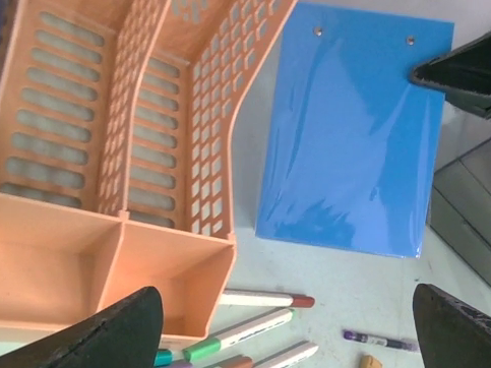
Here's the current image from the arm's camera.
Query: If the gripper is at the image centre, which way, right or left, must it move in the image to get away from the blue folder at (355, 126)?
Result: left
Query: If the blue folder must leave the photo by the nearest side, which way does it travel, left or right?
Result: right
